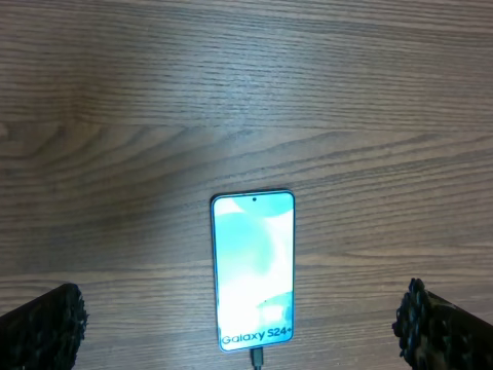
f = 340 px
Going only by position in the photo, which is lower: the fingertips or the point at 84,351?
The point at 84,351.
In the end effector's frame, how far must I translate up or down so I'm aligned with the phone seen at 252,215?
8cm down.
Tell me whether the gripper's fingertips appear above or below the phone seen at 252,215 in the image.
Below.
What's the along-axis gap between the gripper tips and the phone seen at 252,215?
18cm.
